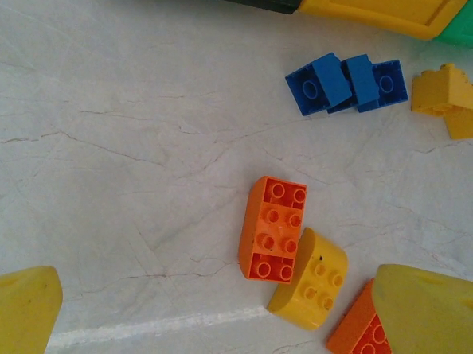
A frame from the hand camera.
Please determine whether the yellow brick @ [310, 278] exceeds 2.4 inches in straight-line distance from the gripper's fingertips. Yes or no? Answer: yes
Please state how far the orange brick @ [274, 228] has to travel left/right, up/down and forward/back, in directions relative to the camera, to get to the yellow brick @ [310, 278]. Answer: 1.0 inches to the right / 1.3 inches down / 0.3 inches forward
